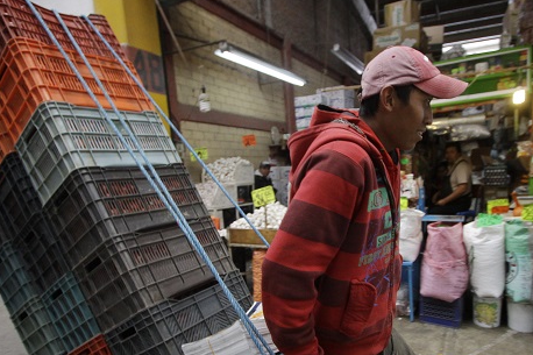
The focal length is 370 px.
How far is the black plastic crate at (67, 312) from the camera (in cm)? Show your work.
Edge pixels: (55, 282), (85, 343)
Actual span: about 33.6 cm
Apparent span = sqrt((85 - 55)^2 + (343 - 282)^2) = 68 px
Depth = focal length * actual span / apparent span = 370 * 33.6 / 68 = 182.8 cm
